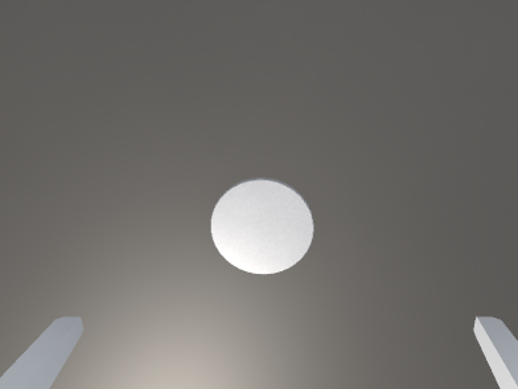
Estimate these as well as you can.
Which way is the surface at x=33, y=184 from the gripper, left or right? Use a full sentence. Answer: The surface at x=33, y=184 is positioned to the gripper's left.
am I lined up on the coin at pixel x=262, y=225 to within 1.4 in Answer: yes
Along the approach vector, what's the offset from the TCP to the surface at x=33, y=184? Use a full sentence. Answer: Ignoring sideways offset, the surface at x=33, y=184 is ahead of the fingertips along the approach axis by 1.9 cm.
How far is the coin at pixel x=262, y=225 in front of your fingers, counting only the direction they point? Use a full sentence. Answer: The along-axis distance from the fingertips to the coin at pixel x=262, y=225 works out to 1.7 cm.
